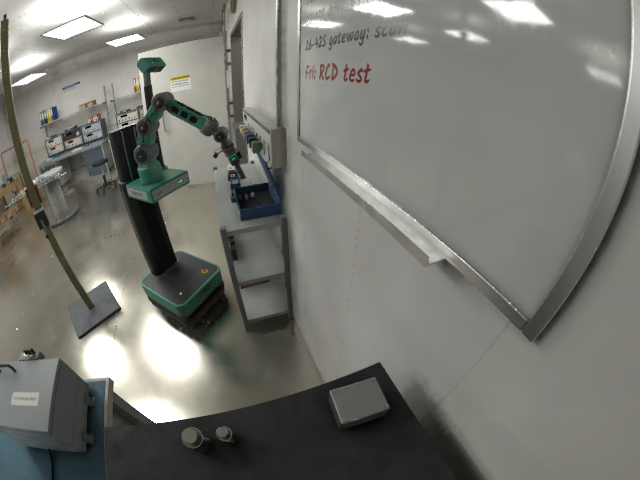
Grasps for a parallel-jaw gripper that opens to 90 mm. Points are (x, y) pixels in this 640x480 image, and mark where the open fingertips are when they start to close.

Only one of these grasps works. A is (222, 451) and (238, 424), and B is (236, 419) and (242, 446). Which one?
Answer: A

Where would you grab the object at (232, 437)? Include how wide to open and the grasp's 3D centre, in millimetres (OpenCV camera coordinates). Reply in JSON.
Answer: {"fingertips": [[219, 446], [236, 427]], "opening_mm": 49, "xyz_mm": [-158, 337, 350]}

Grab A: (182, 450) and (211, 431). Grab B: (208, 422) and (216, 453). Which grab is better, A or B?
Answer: A

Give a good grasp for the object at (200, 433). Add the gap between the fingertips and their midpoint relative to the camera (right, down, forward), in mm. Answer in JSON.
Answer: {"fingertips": [[188, 454], [205, 428]], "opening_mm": 59, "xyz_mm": [-207, 339, 325]}

